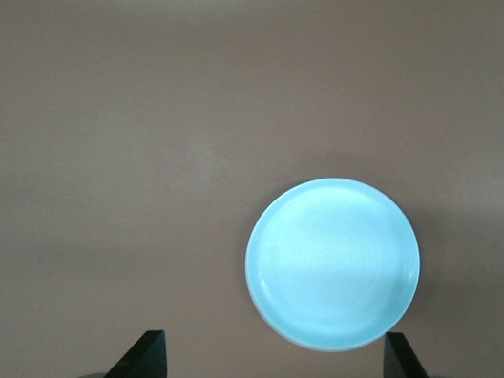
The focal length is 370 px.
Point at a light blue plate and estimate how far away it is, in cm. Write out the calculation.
Location: (334, 257)
Edges: (245, 264), (419, 264)
Apparent size = 419 - 245 = 174 px
Real size ≈ 18.8 cm
Depth = focal length · real size / apparent size = 370 · 18.8 / 174 = 40.0 cm
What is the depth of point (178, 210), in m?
0.421
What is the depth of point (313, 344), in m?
0.405
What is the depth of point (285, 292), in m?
0.416
